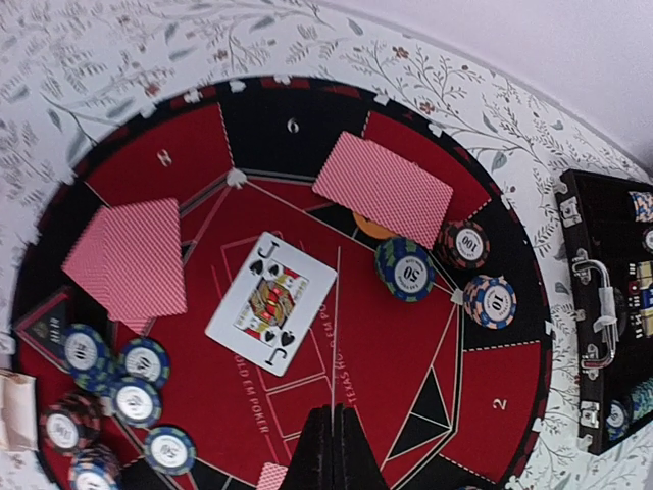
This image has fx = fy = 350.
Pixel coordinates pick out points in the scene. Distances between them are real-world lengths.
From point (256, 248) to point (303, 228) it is 3.8 cm.
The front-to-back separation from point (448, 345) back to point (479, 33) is 6.7 cm.
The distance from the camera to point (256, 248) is 25.2 cm.
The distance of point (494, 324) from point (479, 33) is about 31.8 cm.
